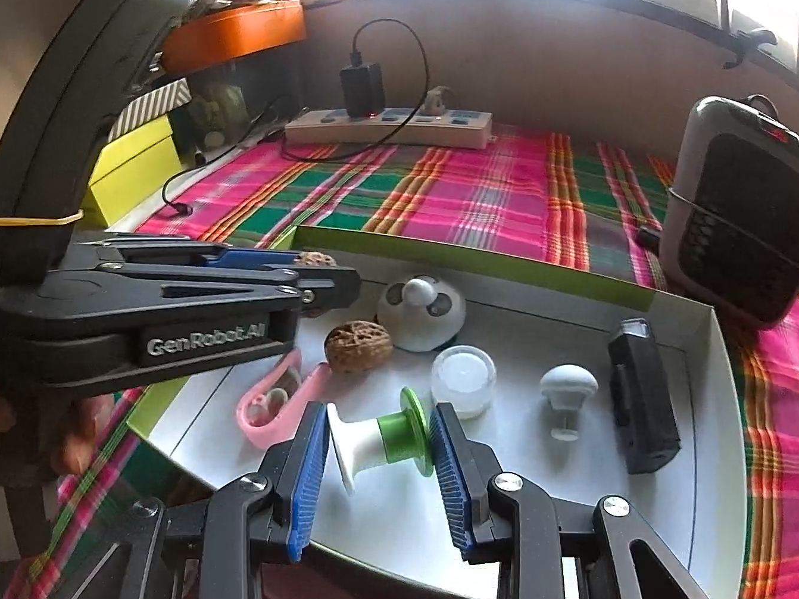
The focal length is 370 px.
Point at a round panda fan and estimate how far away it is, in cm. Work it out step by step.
Position in the image: (423, 311)
Opposite edges: (377, 314), (465, 314)
Size in pixels = 465 - 377 = 88 px
True size ≈ 4.3 cm
Distance = focal length × true size / size in pixels = 370 × 4.3 / 88 = 18.1 cm
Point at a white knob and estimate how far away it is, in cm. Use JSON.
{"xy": [568, 389], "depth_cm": 13.0}
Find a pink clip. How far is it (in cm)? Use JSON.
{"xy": [268, 406], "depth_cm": 14.7}
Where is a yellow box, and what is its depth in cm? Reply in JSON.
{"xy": [134, 171], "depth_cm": 36.6}
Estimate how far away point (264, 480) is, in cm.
7.9
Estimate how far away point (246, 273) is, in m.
0.113
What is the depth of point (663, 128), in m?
0.317
